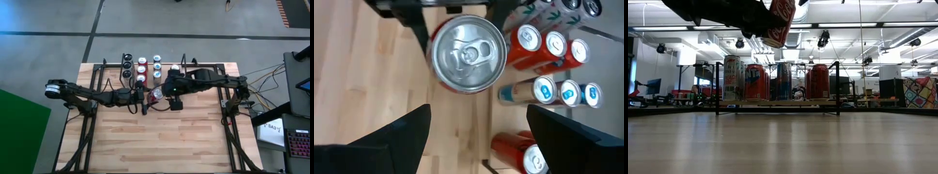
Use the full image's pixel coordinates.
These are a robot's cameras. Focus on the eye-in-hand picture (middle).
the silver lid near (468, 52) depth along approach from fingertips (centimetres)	2.6
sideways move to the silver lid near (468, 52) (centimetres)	left: 1.1
